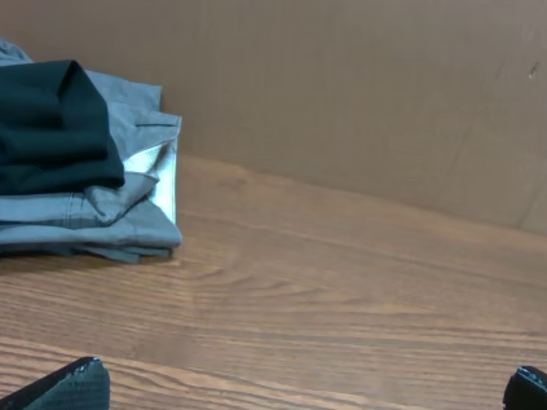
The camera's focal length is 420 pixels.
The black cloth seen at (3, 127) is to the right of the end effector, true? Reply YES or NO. NO
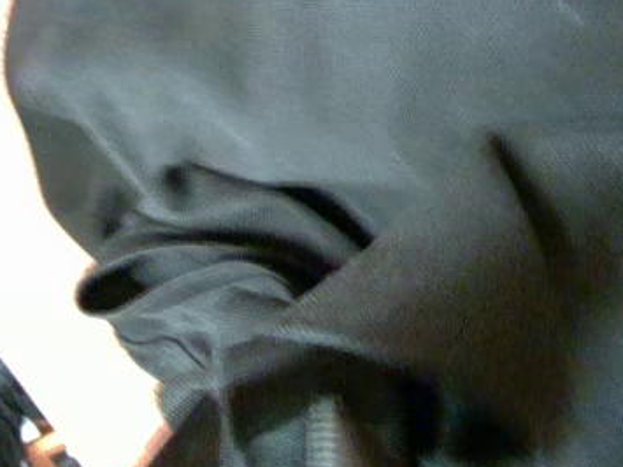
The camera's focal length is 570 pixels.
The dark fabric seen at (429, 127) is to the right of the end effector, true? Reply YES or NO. YES
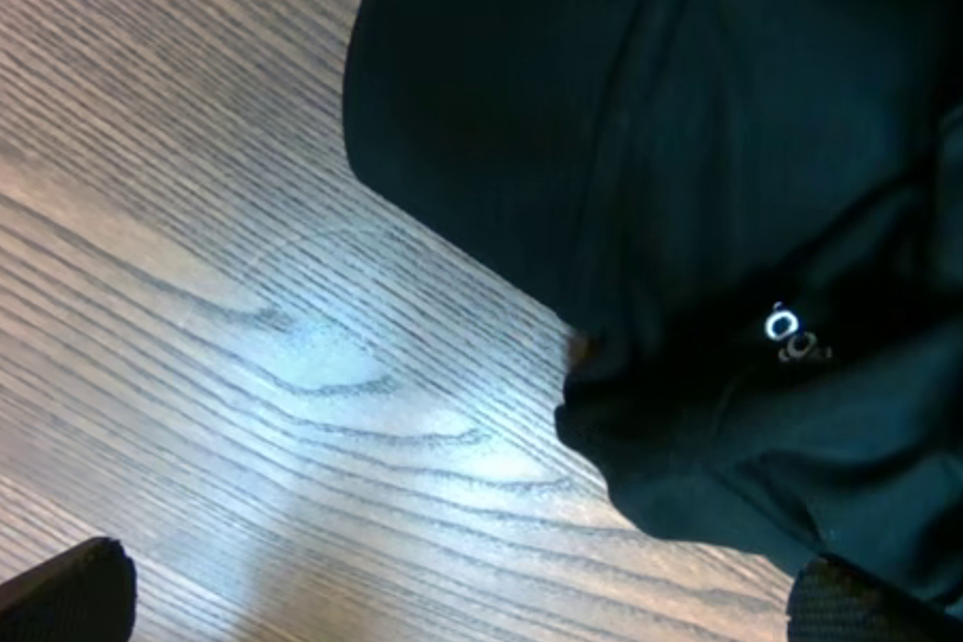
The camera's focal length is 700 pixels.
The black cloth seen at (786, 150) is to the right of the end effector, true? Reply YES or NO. YES
